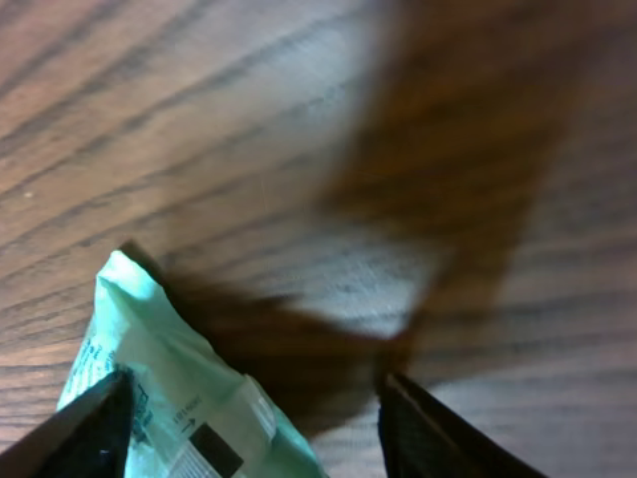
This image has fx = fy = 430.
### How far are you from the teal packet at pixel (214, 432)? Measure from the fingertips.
Something like 1.2 centimeters.

